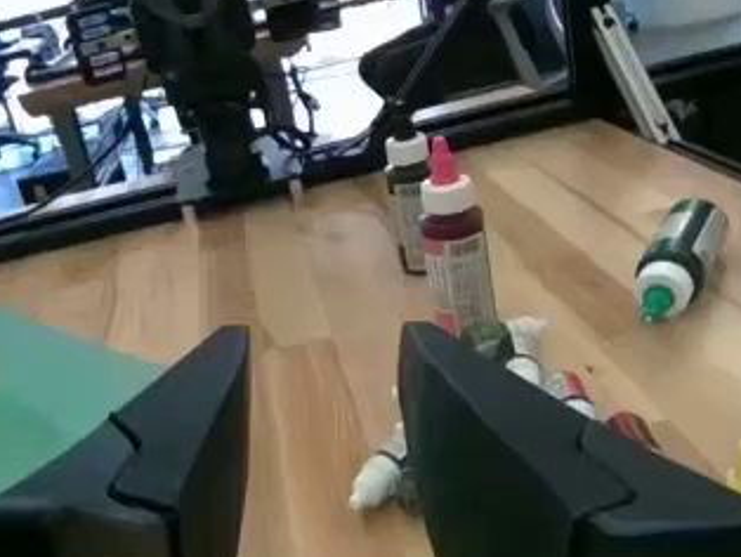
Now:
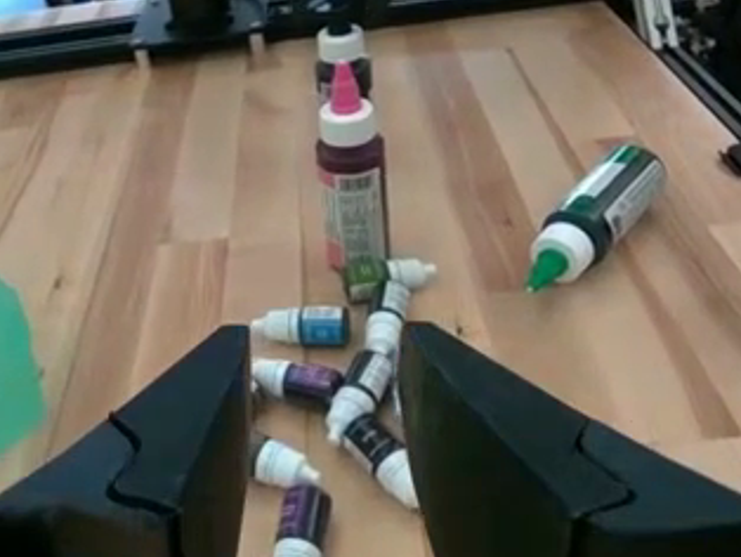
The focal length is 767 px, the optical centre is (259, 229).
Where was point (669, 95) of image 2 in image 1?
[692, 174]
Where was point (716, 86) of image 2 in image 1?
[730, 161]
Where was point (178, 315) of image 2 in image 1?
[307, 402]
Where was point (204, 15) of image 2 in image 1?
[239, 172]
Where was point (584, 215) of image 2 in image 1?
[674, 252]
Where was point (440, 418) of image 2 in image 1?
on the gripper
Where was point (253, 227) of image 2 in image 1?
[352, 324]
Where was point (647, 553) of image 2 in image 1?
on the gripper
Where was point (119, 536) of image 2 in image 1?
on the gripper
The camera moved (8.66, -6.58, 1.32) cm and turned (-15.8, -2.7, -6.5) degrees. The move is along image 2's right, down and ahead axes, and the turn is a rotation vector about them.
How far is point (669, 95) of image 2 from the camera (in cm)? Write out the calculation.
Match in image 1: (692, 174)
Lens distortion: small
Without the rotation = (692, 174) rotated by (15.8, 2.7, 6.5) degrees = (782, 4)
Shift in x = 782 - 669 = 113 px
Pixels from centre = 782 - 259 = 523 px
Depth = (focal length × move right - pixels from centre × move ahead) / shift = (767 × 8.66 - 523 × 1.32) / 113 = (6642.22 - 690.36) / 113 = 5951.86 / 113 = 52.7 cm
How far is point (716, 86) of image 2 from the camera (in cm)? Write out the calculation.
Match in image 1: (730, 161)
Lens distortion: small
Without the rotation = (730, 161) rotated by (15.8, 2.7, 6.5) degrees = (828, -6)
Shift in x = 828 - 716 = 112 px
Pixels from centre = 828 - 259 = 569 px
Depth = (focal length × move right - pixels from centre × move ahead) / shift = (767 × 8.66 - 569 × 1.32) / 112 = (6642.22 - 751.08) / 112 = 5891.14 / 112 = 52.6 cm
